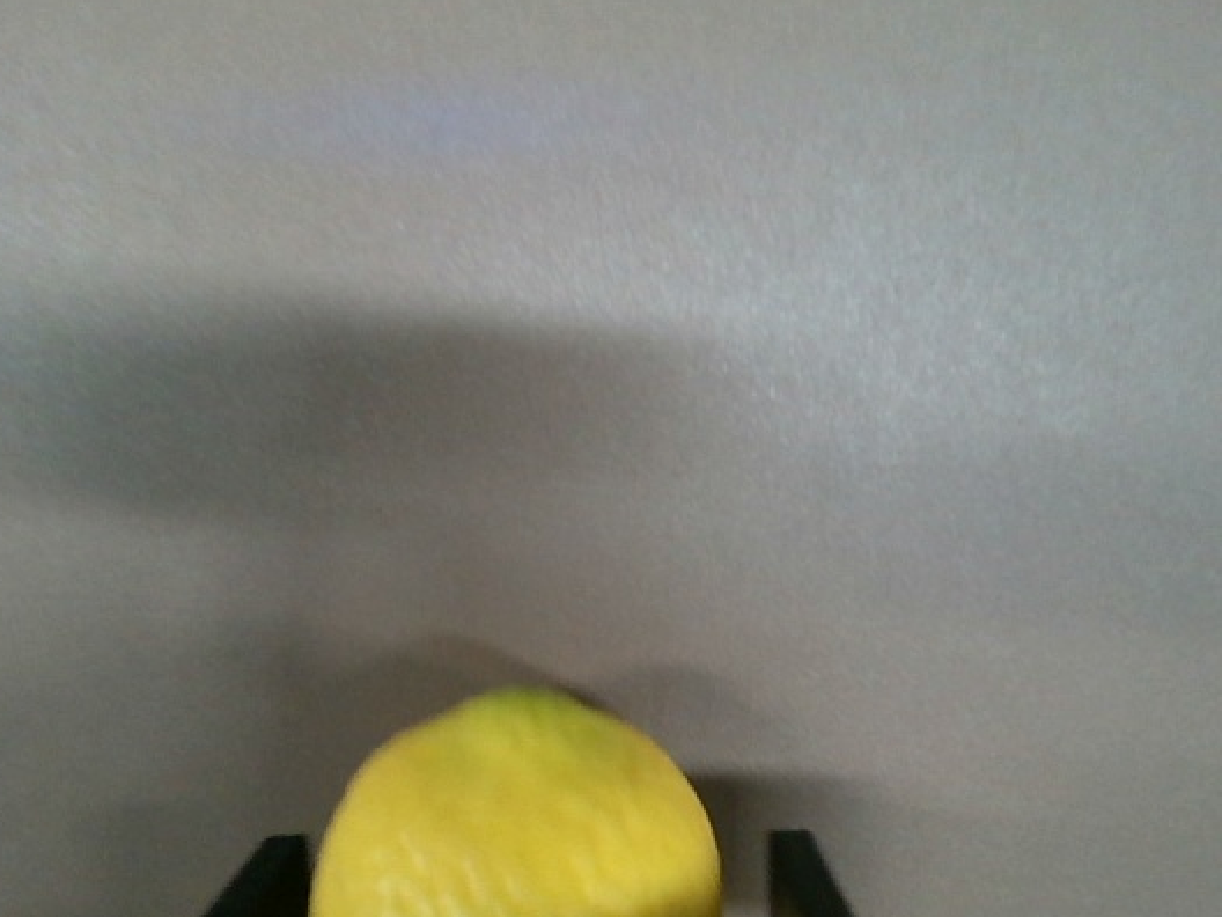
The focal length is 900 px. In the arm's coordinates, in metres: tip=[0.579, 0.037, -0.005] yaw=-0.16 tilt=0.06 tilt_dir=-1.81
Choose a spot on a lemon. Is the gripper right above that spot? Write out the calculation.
Lemon: pixel (512, 895)
Where the gripper would land: (541, 855)
Gap right in the image ≈ -0.001 m
Gap up in the image ≈ 0.023 m (measured in the arm's xy plane; from this camera angle, the point appears below the landing spot)
Image right, in the arm's axes = (cos(yaw), sin(yaw)) = (cos(-0.16), sin(-0.16)) = (0.987, -0.159)
Image up, in the arm's axes = (-sin(yaw), cos(yaw)) = (0.159, 0.987)
Move = gap right × image right + gap up × image up = -0.001 × (0.987, -0.159) + 0.023 × (0.159, 0.987) = (0.003, 0.023) m
New position = tip + move = (0.579, 0.037) + (0.003, 0.023) = (0.582, 0.060) m
Distance to move = √(0.003² + 0.023²) = 0.023 m
Lined up (within 0.02 m)? 0.023 ≥ 0.02, so no
